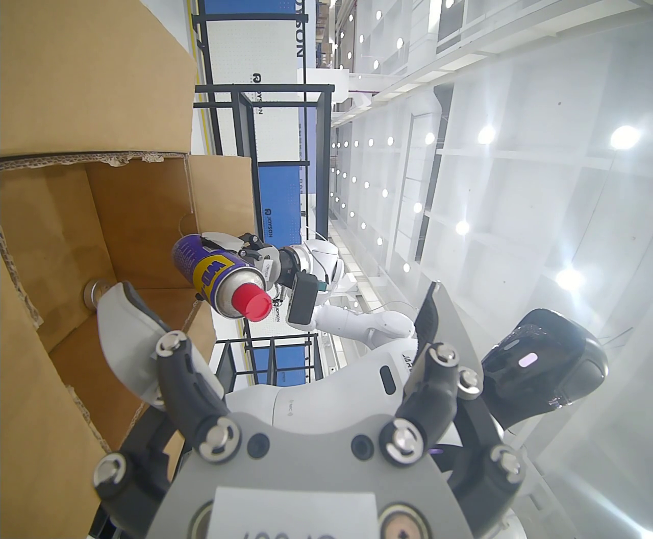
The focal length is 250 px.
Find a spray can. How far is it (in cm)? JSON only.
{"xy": [232, 285], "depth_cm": 25.3}
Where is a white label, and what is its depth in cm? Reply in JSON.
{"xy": [243, 513], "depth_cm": 4.8}
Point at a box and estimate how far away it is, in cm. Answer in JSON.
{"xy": [103, 186], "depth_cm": 35.4}
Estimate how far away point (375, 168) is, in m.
6.311
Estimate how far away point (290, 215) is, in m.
3.216
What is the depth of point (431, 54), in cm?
405.6
